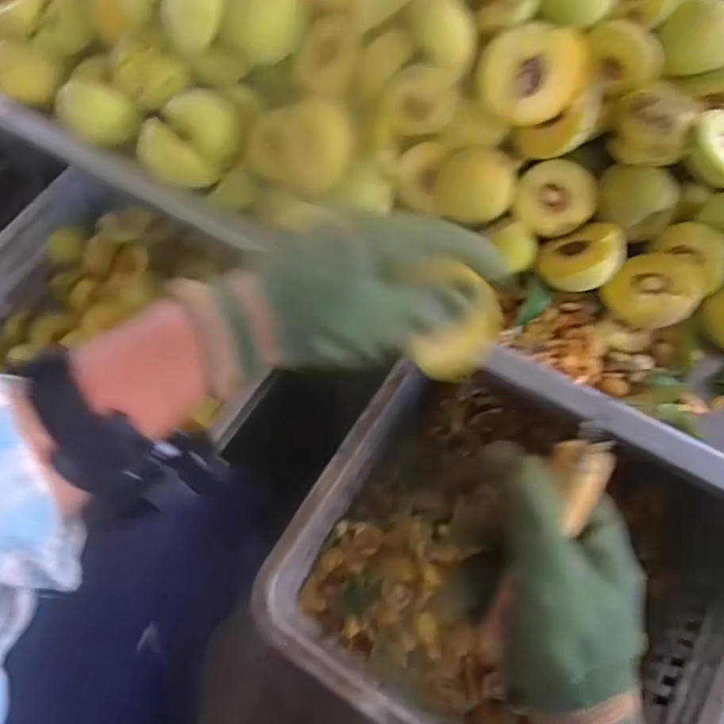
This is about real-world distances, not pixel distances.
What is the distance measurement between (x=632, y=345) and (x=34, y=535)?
38.8 cm

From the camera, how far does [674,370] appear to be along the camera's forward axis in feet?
1.327

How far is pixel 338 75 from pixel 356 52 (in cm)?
2.0

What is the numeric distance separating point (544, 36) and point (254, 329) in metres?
0.279

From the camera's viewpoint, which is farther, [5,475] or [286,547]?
[286,547]

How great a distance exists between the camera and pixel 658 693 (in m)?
0.493

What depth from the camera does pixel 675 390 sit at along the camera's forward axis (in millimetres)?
397

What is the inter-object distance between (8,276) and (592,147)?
63.1 cm

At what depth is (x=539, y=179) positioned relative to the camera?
0.426m

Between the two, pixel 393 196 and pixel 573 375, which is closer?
pixel 573 375

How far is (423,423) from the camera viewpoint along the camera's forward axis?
629mm

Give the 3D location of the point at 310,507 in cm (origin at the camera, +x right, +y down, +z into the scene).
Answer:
(-4.6, 13.0, 50.5)

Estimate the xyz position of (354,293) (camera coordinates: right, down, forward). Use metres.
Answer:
(-0.003, -0.031, 0.257)

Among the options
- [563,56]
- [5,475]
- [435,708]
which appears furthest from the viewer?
[435,708]

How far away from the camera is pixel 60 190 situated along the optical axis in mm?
657

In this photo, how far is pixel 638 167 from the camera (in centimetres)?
40.2

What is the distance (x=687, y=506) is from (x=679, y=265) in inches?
12.67

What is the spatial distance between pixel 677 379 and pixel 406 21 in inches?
12.13

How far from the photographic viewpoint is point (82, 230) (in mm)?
669

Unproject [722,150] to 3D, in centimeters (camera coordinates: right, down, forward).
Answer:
(24.5, -14.4, 38.4)

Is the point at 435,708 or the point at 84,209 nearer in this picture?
the point at 435,708

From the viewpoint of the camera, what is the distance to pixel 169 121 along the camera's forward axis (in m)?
0.410

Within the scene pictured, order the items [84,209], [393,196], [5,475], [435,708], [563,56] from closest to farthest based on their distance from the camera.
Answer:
[5,475] < [563,56] < [393,196] < [435,708] < [84,209]
